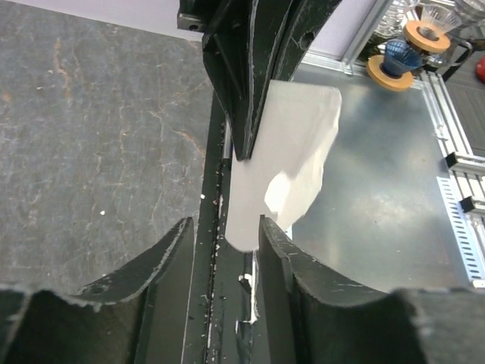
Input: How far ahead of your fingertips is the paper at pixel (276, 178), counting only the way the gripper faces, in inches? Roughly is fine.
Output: Around 1 inch.
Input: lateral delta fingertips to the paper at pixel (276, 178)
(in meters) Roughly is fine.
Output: 0.03 meters right.
